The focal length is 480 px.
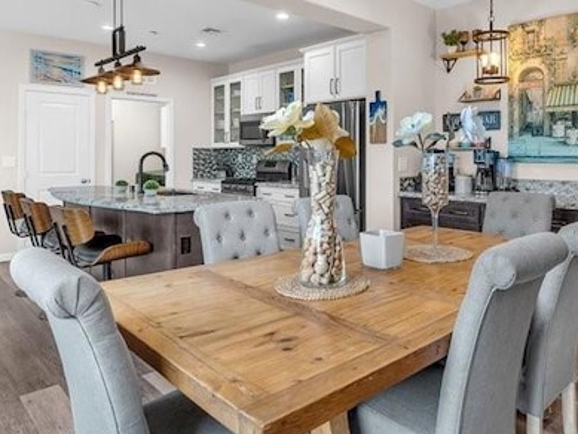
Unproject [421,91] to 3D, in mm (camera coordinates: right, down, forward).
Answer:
(1232, -1167, 4265)

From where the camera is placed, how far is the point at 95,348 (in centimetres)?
112

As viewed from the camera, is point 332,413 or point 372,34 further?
point 372,34

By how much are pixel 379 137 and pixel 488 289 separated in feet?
10.6

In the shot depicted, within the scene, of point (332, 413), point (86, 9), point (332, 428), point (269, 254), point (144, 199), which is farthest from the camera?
point (86, 9)

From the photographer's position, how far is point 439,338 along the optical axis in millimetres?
1319

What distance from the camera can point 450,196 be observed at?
3.80 m

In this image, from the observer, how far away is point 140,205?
11.6ft

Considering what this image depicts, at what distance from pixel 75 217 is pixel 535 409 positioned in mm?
2934

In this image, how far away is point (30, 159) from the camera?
5969 mm

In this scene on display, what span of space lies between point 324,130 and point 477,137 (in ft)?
2.82

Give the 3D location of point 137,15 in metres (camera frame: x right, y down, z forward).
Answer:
(-1.54, -2.08, 4.94)

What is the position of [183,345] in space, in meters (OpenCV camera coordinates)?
(-0.27, 0.33, 1.33)

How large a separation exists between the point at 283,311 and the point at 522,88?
3268mm

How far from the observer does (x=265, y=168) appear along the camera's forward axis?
6.07m

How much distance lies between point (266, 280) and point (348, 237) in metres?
1.15

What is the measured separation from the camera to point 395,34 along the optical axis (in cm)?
401

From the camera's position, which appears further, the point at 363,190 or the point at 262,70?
the point at 262,70

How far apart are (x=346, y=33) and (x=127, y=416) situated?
5.09 metres

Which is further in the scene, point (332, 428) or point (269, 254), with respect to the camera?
point (269, 254)

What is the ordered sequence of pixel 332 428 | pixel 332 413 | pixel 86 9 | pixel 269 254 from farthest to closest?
pixel 86 9 > pixel 269 254 > pixel 332 428 > pixel 332 413

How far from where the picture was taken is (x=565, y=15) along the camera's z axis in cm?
346

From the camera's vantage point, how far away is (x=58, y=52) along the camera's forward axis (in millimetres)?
6011
